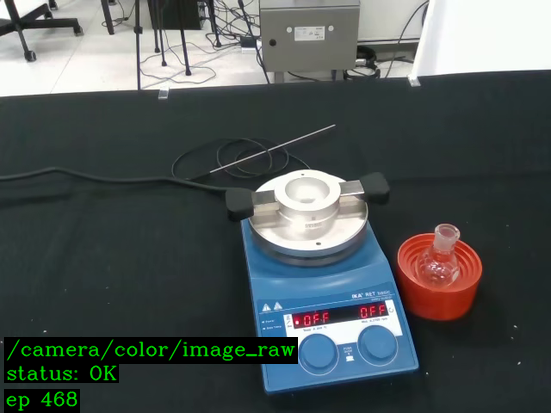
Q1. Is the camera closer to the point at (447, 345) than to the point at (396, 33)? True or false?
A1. True.

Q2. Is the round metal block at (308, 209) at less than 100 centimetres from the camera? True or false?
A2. True.

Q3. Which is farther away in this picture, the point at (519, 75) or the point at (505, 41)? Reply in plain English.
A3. The more distant is the point at (505, 41).

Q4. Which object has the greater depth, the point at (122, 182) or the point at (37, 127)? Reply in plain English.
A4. The point at (37, 127).

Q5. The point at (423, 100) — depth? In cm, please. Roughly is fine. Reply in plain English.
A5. 100 centimetres.

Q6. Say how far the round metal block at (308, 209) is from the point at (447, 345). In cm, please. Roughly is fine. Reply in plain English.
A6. Around 21 centimetres.

